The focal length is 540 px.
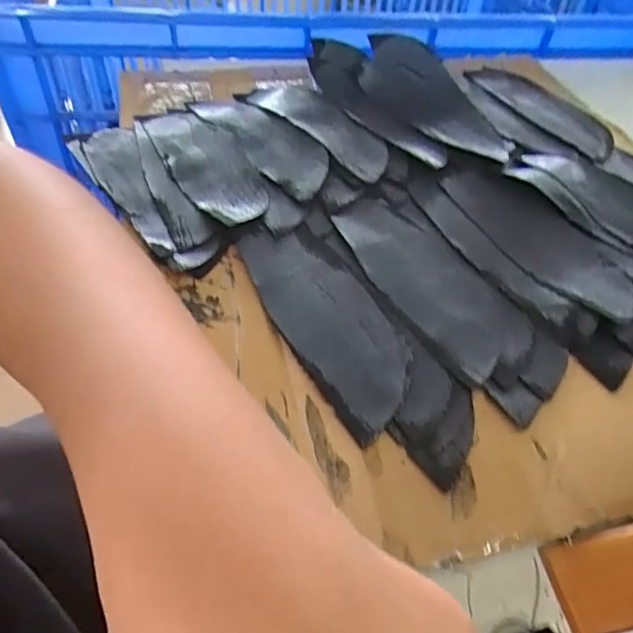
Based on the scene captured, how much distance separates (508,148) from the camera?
0.36m

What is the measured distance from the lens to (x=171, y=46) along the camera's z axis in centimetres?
44.9

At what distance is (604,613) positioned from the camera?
0.18 meters

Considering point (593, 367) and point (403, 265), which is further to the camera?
point (403, 265)

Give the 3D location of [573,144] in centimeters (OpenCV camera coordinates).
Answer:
(17.8, -11.9, 36.9)

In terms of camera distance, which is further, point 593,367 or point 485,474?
point 593,367

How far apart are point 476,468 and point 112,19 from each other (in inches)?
16.89

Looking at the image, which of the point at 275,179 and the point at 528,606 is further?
the point at 275,179

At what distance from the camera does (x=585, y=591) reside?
0.607 feet

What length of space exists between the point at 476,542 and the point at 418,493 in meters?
0.03

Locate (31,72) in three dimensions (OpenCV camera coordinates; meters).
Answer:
(-0.235, -0.201, 0.444)

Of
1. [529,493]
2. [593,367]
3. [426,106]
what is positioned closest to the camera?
[529,493]

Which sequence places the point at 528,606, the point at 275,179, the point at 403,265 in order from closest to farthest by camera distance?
the point at 528,606 < the point at 403,265 < the point at 275,179

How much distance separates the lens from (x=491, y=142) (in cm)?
35.7

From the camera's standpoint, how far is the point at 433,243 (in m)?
0.29

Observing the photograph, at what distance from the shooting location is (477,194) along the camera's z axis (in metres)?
0.32

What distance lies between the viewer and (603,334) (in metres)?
0.26

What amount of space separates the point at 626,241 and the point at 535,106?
159 millimetres

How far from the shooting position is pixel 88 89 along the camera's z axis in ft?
1.52

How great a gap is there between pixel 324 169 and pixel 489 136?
4.92 inches

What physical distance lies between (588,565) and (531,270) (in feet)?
0.49

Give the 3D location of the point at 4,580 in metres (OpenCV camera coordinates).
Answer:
(-0.189, 0.160, 0.330)

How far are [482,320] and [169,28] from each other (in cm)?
34.6
